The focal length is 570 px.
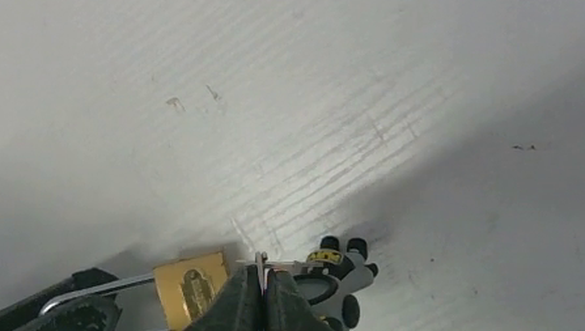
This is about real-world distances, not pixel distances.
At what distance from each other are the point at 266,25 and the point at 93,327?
4.79 inches

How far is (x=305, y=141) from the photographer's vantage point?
197mm

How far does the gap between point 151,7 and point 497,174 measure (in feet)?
0.439

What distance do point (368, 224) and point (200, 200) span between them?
0.063 meters

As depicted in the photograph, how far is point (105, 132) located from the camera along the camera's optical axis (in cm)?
22.2

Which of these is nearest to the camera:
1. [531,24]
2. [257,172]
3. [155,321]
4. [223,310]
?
[223,310]

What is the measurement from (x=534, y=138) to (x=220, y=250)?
0.113m

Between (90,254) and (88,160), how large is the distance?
0.039m

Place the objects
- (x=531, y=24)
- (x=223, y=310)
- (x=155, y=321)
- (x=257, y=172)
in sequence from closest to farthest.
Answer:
(x=223, y=310) → (x=531, y=24) → (x=257, y=172) → (x=155, y=321)

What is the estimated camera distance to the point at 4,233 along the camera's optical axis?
24.5 centimetres

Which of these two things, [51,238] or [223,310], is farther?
[51,238]

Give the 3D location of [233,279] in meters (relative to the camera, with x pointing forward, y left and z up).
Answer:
(0.129, 0.014, -0.026)

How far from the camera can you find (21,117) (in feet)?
0.770

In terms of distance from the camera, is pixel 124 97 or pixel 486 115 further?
pixel 124 97

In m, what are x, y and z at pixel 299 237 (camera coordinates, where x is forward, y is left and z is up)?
(0.202, -0.002, -0.026)

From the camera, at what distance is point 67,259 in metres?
0.236

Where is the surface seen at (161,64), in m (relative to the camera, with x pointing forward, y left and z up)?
(0.211, 0.048, 0.037)

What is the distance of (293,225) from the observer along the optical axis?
20.2 cm

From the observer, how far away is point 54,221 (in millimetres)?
236

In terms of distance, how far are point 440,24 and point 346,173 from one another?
5.5 cm

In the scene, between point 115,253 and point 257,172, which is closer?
point 257,172

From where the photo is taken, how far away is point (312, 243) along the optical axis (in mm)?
201

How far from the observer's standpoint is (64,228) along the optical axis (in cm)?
23.4
